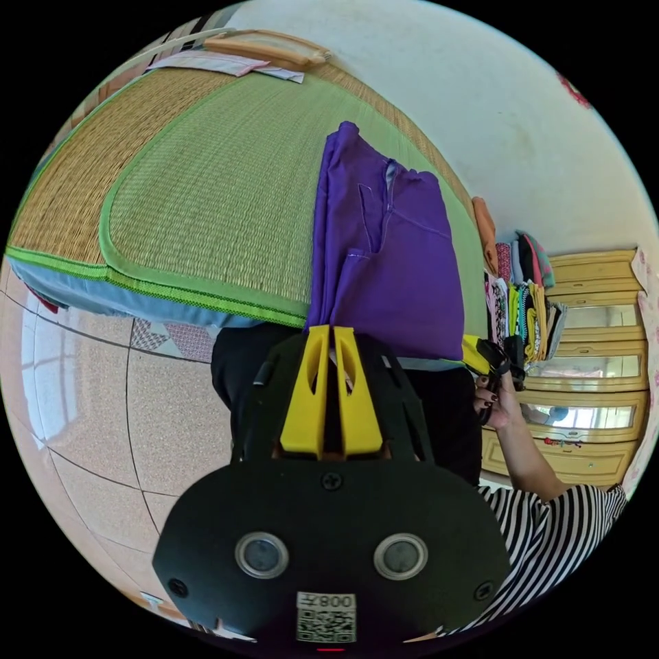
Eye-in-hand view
### In this photo, does the spot at x=492, y=326 lie less than 50 inches from the point the shot was taken from?
A) Yes B) No
A

### Range to the spot at x=201, y=396?
A) 24.9 inches B) 12.4 inches
A

### what depth is the spot at x=402, y=208 at
A) 13.1 inches B) 19.1 inches C) 9.0 inches
A

### How far away does the spot at x=336, y=252 sit from the point where this was shot?
A) 2.5 inches B) 6.1 inches C) 9.4 inches D) 3.9 inches
C

### Is the spot at x=370, y=190 more remote from the camera than the spot at x=285, y=165?
A) Yes B) No
A

